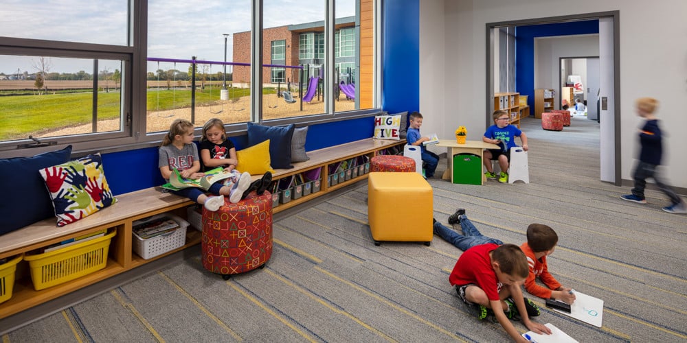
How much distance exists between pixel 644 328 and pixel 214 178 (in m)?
2.85

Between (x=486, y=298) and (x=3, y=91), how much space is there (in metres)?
3.34

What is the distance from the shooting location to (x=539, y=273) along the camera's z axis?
238 cm

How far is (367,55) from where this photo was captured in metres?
6.12

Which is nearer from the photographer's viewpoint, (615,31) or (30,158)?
(30,158)

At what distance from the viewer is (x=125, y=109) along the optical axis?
300cm

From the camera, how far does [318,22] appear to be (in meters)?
5.11

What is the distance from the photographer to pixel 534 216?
3770 millimetres

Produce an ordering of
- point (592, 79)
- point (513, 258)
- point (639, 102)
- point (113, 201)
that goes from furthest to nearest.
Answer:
1. point (592, 79)
2. point (639, 102)
3. point (113, 201)
4. point (513, 258)

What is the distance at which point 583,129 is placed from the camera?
1087cm

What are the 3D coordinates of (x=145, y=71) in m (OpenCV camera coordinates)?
(-1.59, -0.80, 3.02)

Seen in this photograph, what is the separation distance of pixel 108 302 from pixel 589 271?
3.17 meters

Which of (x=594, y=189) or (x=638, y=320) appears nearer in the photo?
(x=638, y=320)

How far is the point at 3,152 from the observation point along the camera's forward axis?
2.33 m

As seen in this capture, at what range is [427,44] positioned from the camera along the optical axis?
6230 mm

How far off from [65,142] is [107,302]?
1177 mm

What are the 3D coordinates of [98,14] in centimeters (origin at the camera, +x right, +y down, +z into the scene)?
(-183, -117, 280)

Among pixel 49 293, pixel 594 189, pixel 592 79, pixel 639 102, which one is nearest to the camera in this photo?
pixel 49 293

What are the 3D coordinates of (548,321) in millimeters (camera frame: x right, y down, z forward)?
(1141, 835, 2090)

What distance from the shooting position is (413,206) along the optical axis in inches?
117

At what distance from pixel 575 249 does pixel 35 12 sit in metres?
4.27

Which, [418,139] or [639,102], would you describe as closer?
[639,102]

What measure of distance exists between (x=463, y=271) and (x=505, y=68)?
39.4 feet
